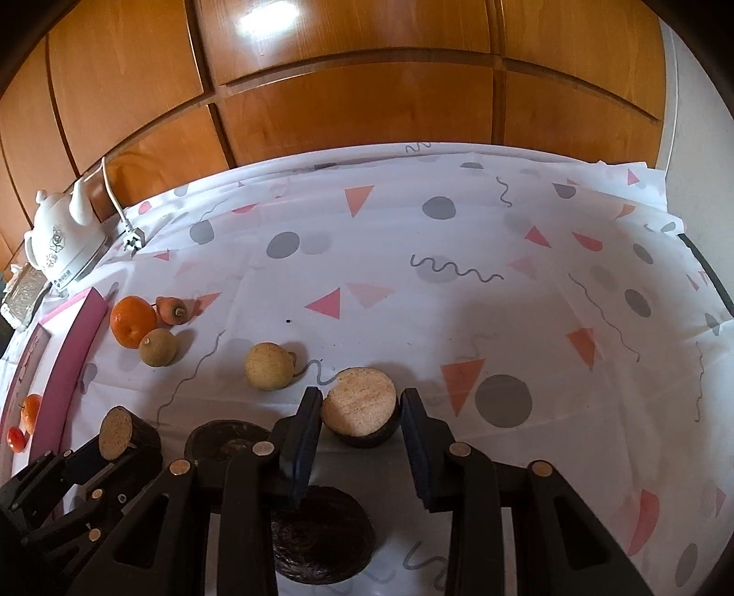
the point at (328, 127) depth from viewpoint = 12.2 inches.
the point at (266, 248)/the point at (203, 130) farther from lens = The point at (203, 130).
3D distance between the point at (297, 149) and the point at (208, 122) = 5.8 inches.
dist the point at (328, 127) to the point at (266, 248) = 8.3 inches.
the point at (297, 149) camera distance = 13.1 inches.
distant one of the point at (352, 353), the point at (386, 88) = The point at (386, 88).
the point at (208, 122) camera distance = 11.3 inches.
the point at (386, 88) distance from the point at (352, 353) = 13.0 inches.
